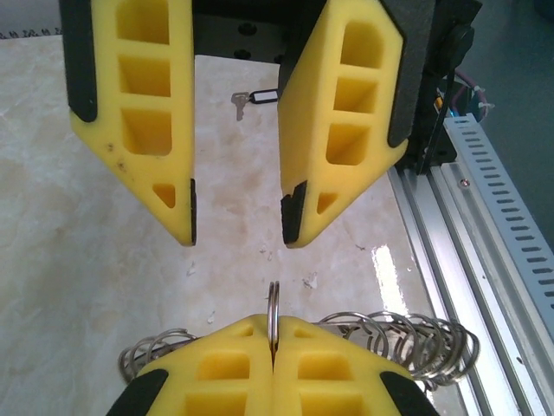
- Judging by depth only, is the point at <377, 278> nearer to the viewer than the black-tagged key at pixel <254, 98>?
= Yes
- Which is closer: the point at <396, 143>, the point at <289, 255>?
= point at <396, 143>
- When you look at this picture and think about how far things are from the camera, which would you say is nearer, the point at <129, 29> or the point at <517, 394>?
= point at <129, 29>
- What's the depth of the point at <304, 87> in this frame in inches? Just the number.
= 3.6
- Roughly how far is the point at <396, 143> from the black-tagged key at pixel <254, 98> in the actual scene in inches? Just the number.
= 15.3
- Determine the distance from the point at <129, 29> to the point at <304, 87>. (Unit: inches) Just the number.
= 1.7
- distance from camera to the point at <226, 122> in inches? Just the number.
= 17.0
